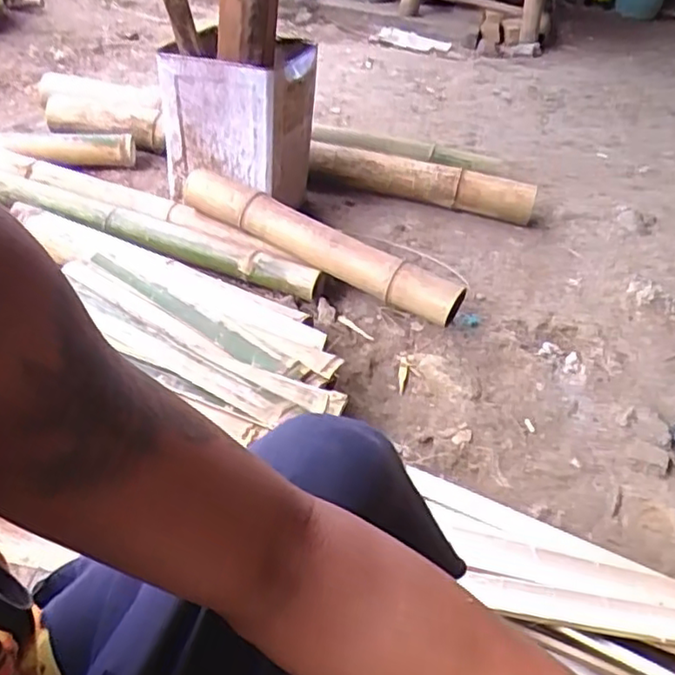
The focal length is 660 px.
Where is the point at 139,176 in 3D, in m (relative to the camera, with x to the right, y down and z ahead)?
(-0.509, -0.415, 1.684)

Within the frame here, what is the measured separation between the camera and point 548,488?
3.085 feet

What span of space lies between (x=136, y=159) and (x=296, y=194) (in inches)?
18.37

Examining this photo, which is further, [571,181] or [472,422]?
[571,181]

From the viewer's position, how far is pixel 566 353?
1182 mm

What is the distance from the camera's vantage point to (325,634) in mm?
321

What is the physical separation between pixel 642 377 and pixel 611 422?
0.16 m

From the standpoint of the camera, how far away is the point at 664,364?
1.20m

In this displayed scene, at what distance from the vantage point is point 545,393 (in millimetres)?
1091

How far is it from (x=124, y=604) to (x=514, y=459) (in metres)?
0.70

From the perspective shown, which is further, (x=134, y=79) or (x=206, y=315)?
(x=134, y=79)

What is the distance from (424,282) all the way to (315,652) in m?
0.85

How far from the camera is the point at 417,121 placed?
2157 mm

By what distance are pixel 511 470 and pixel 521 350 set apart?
0.28 m

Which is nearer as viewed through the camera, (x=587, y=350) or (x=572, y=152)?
(x=587, y=350)

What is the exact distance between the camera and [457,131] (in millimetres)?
2019

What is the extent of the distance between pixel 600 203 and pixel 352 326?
3.077 ft

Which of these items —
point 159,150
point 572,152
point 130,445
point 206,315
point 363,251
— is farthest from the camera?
point 572,152

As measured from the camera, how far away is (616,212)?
5.546 feet

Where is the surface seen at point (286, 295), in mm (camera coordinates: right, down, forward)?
(-96, -80, 1242)

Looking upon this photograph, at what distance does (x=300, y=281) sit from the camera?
1231 millimetres

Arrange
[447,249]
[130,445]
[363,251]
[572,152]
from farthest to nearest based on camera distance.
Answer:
1. [572,152]
2. [447,249]
3. [363,251]
4. [130,445]

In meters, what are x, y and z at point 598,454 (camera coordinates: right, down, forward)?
(0.400, 0.180, 1.005)
